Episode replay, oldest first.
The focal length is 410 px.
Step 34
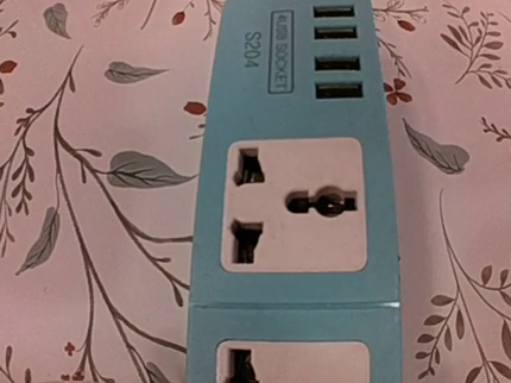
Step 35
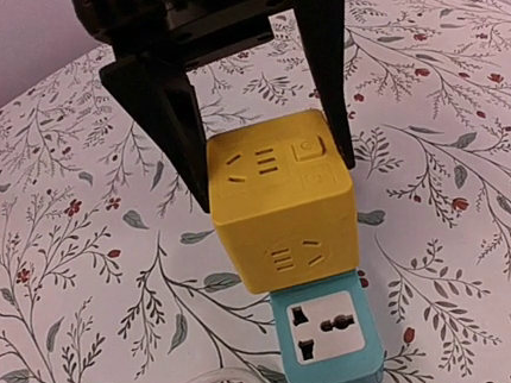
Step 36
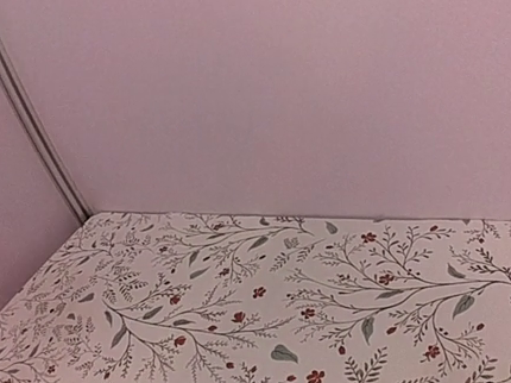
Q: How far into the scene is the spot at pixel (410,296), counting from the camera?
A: roughly 37.4 centimeters
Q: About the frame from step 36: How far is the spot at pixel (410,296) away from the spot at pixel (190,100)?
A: roughly 36.5 centimeters
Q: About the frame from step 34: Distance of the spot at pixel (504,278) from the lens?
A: roughly 11.7 centimeters
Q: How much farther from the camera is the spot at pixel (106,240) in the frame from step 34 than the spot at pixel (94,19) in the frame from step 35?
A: 5.0 centimeters
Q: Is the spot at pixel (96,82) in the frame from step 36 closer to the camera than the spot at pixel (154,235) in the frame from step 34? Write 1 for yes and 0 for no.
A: 0
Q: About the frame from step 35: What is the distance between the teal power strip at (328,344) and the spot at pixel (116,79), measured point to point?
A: roughly 15.4 centimeters
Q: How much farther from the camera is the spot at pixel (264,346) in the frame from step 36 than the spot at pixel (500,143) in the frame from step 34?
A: 25.4 centimeters
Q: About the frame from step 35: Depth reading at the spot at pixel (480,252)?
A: roughly 22.6 centimeters
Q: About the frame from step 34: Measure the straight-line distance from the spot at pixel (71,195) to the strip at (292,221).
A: roughly 8.6 centimeters
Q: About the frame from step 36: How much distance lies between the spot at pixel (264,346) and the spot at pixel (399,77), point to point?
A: roughly 30.5 centimeters
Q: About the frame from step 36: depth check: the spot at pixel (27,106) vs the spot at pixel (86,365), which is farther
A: the spot at pixel (27,106)
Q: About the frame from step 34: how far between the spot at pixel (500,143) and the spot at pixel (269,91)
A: roughly 9.4 centimeters
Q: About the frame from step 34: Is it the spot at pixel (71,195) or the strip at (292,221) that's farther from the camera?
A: the spot at pixel (71,195)
